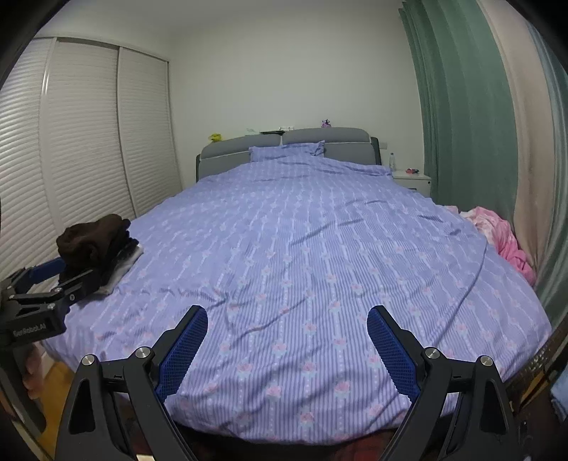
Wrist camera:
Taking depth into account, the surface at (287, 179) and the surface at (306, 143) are 2 ft apart.
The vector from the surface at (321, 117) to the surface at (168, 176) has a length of 6 ft.
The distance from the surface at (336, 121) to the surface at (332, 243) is 6 ft.
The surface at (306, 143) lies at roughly 6 ft from the camera.
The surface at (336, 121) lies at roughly 7 ft from the camera.
